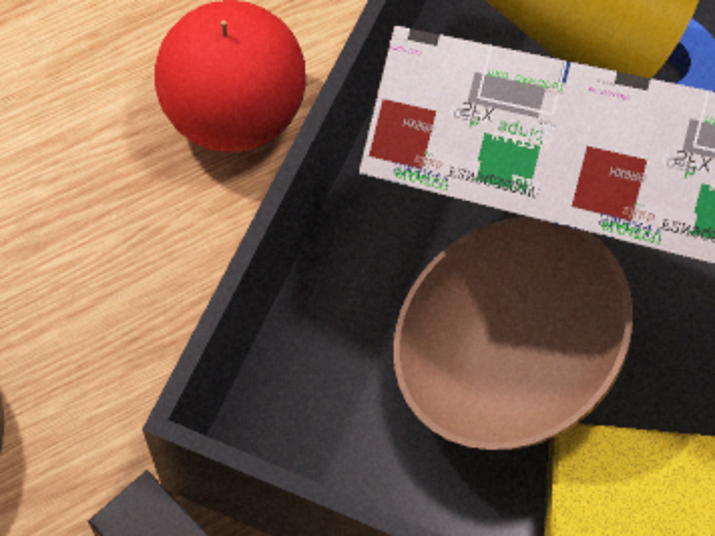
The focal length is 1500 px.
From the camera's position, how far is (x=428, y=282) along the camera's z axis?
69.4 centimetres

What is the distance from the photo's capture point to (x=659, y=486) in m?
0.64

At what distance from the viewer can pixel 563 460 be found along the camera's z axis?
2.114 feet

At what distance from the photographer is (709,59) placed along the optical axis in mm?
757

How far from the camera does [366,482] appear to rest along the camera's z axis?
676 mm

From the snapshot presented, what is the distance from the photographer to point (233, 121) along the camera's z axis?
2.327 ft

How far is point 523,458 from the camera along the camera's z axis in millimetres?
681

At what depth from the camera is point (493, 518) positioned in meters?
0.67

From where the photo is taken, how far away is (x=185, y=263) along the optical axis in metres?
0.73
